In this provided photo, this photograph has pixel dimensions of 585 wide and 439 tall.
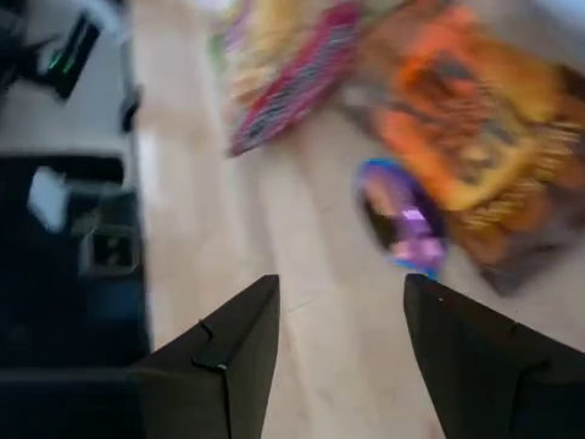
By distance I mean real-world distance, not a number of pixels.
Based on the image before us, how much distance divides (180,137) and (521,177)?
0.308m

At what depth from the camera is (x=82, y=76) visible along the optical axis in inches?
28.86

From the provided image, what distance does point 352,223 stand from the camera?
20.9 centimetres

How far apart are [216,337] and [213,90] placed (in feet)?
1.002

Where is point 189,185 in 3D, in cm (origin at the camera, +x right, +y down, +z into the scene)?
(-9.0, -2.9, 34.9)

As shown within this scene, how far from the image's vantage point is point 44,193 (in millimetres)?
1018

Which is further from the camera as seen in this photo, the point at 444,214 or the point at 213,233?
the point at 213,233

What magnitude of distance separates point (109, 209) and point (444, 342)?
51.00 inches

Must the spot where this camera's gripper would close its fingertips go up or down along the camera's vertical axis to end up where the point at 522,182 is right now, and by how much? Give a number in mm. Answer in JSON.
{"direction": "up", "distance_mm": 32}

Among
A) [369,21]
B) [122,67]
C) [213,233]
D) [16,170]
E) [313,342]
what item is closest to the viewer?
[369,21]

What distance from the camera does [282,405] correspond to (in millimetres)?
230

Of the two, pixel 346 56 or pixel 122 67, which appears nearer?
pixel 346 56

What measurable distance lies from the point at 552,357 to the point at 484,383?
0.012 m

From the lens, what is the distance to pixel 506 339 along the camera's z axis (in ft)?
0.218

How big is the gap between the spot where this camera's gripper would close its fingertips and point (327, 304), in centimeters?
11.0

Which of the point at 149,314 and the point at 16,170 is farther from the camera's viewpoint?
the point at 16,170

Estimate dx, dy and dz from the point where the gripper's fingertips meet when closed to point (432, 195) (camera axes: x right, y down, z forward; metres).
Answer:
(0.044, -0.029, 0.052)

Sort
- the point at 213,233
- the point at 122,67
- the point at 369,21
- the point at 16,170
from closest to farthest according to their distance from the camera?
the point at 369,21, the point at 213,233, the point at 122,67, the point at 16,170

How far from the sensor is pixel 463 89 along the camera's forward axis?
14.9 cm

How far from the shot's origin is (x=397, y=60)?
0.168m

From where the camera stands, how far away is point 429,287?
0.093 metres

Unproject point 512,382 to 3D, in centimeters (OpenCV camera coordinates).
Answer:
(3.4, 2.5, 5.9)

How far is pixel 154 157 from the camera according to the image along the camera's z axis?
1.364ft

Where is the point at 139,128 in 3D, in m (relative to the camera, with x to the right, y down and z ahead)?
(-0.175, -0.104, 0.456)

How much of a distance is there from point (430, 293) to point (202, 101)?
0.310 meters

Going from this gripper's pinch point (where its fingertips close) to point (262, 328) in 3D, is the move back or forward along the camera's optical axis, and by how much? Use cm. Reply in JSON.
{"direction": "back", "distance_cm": 2.8}

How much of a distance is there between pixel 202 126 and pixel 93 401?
331 mm
